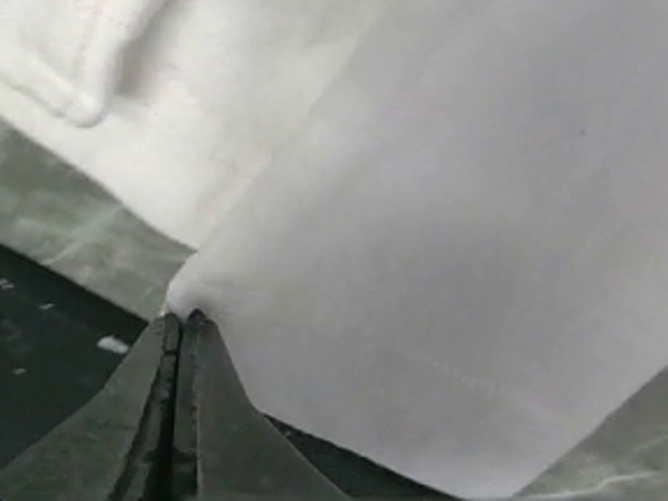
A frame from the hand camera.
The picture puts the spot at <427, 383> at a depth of 182 millimetres.
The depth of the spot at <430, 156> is 156 millimetres.
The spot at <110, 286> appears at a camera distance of 176 millimetres.
